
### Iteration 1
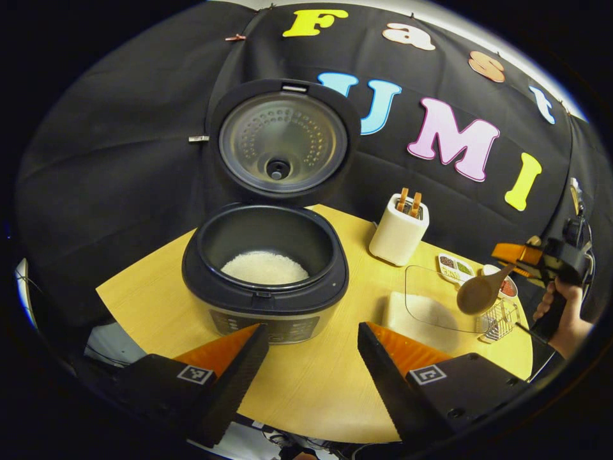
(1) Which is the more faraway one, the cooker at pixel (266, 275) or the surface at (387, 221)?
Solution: Probably the surface at (387, 221).
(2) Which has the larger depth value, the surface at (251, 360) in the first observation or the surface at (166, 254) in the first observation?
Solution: The surface at (166, 254) in the first observation is further.
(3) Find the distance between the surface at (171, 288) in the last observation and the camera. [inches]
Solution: Its depth is about 12.5 inches.

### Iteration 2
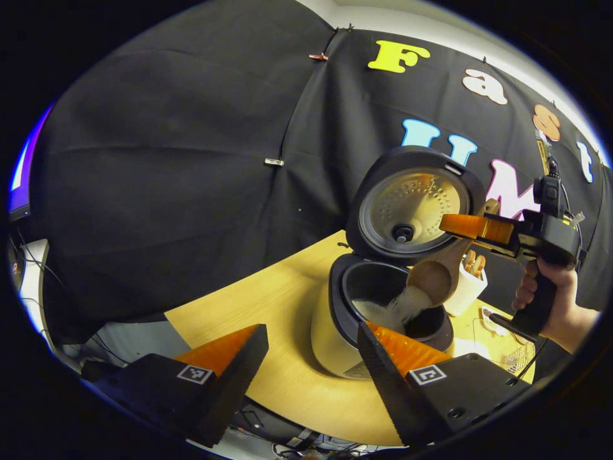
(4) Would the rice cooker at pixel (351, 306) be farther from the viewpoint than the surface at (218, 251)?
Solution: nope
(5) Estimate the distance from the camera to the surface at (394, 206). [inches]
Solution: 12.8 inches.
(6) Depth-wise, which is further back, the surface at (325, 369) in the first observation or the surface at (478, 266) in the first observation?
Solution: The surface at (478, 266) in the first observation is deeper.
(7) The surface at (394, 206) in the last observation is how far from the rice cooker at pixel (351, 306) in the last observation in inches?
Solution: Looks like 8.0 inches.
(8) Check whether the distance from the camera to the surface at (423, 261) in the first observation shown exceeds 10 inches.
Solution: yep
